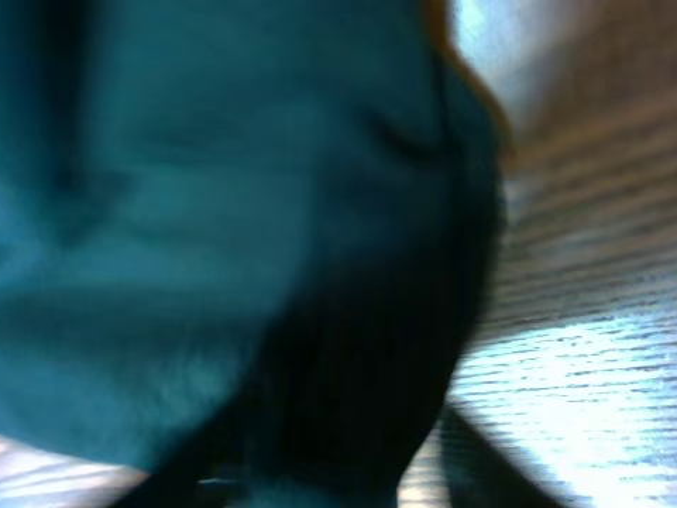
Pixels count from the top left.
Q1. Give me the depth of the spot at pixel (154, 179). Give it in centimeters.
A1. It's roughly 10.6 centimeters from the lens.

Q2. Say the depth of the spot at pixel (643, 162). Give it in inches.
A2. Roughly 2.8 inches.

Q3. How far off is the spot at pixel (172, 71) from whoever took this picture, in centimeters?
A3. About 9.2 centimeters.

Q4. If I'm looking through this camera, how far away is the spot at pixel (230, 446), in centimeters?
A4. 8.7 centimeters, roughly.

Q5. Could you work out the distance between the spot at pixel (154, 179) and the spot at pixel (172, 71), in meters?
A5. Estimated: 0.026 meters.

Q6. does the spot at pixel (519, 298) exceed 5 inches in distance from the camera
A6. no

